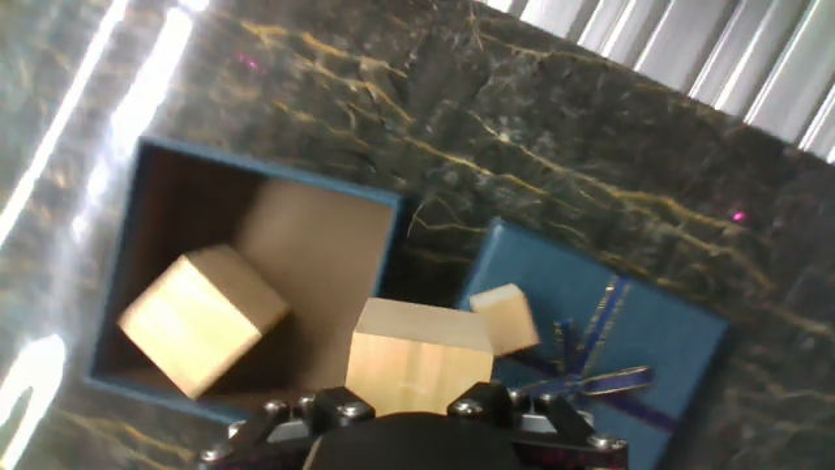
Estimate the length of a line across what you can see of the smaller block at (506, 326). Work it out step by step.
True size ~ 3.4 cm
Opposite edges: (494, 289), (514, 350)
Apparent size = sqrt((514 - 494)**2 + (350 - 289)**2) = 64 px
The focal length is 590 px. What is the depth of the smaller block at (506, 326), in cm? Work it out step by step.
Depth = focal length * true size / apparent size = 590 * 3.4 / 64 = 31.3 cm
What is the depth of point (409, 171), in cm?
36.8
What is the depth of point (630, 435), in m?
0.34
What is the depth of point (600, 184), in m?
0.36
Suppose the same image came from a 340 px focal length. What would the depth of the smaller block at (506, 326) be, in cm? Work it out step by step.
Depth = focal length * true size / apparent size = 340 * 3.4 / 64 = 18.1 cm
